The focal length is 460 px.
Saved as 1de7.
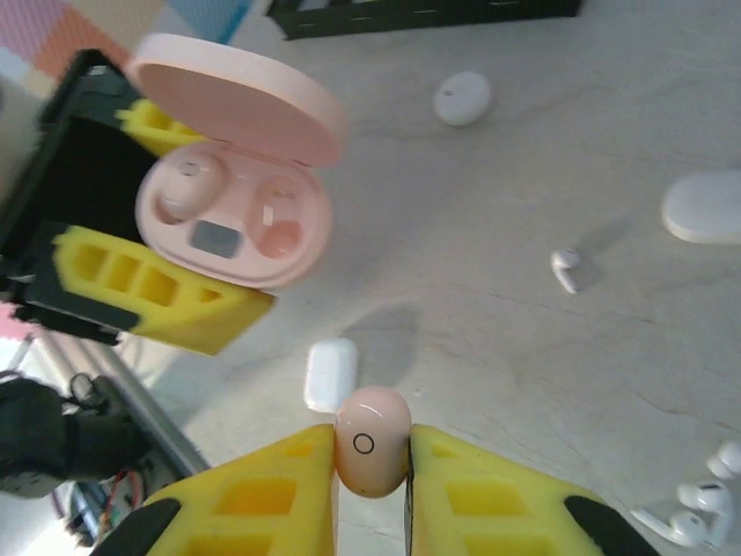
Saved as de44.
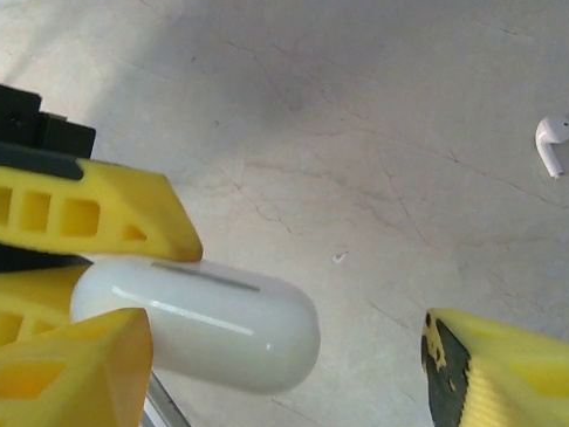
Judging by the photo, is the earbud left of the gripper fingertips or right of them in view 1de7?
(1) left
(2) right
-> 2
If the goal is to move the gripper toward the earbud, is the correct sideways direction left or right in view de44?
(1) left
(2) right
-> 2
